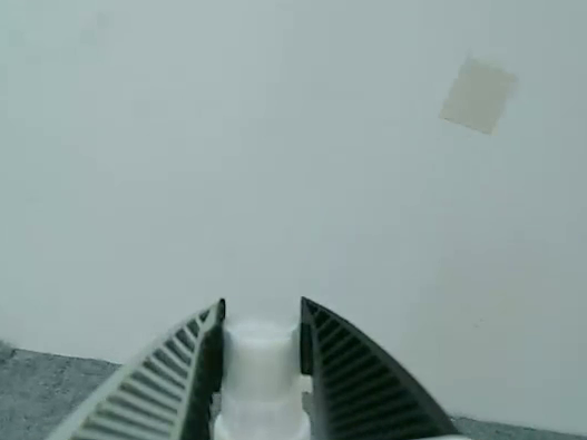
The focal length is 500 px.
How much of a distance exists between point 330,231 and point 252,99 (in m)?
0.15

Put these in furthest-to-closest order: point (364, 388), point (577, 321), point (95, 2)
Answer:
point (577, 321)
point (95, 2)
point (364, 388)

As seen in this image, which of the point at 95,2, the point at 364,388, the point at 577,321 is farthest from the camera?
the point at 577,321

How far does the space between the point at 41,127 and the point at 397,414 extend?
464 mm

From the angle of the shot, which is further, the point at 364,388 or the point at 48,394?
the point at 48,394

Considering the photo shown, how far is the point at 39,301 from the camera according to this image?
510 mm

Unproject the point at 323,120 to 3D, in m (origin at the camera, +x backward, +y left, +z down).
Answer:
(-0.467, -0.028, -0.092)

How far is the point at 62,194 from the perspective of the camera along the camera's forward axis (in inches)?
19.02

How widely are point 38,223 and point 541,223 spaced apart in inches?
19.84

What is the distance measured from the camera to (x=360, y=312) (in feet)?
1.82

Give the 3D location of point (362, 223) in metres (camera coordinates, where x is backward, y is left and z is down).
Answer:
(-0.516, -0.071, 0.004)

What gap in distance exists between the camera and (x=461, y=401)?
1.996 feet

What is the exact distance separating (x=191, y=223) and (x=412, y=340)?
0.28 m

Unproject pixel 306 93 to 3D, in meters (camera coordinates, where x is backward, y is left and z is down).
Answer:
(-0.454, -0.012, -0.114)

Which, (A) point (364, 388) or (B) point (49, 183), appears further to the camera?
(B) point (49, 183)

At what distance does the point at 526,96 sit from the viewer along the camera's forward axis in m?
0.46

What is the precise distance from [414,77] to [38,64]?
12.92 inches

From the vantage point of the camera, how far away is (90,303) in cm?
51.5

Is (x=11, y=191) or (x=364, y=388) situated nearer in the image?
(x=364, y=388)

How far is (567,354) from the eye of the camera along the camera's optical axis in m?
0.59

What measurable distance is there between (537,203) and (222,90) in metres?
0.33

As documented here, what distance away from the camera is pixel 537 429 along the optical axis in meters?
0.63

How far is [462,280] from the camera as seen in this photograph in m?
0.55
